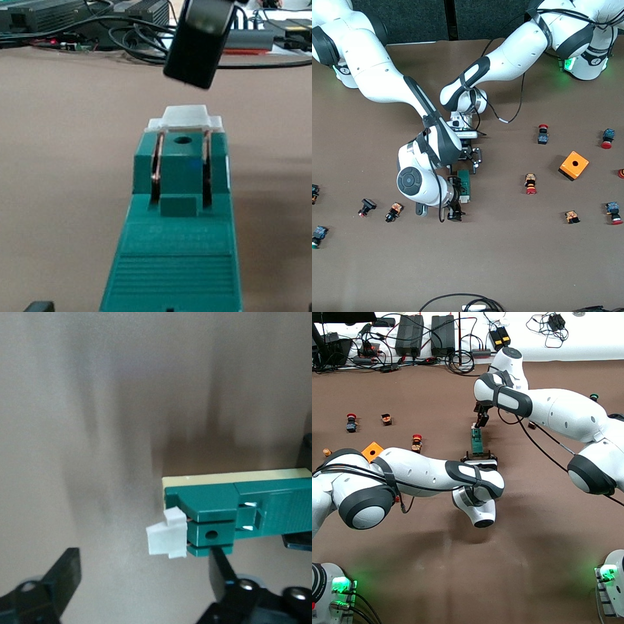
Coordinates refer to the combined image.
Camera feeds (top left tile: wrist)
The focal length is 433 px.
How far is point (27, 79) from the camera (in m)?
0.483
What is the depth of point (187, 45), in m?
0.198
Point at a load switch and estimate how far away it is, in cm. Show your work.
Pixel: (171, 275)
Edges: (118, 242), (236, 242)
Size in pixels = 236 - 118 = 118 px
Actual size ≈ 4.3 cm
Distance = focal length × actual size / size in pixels = 433 × 4.3 / 118 = 15.8 cm
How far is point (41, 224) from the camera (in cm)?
22.3
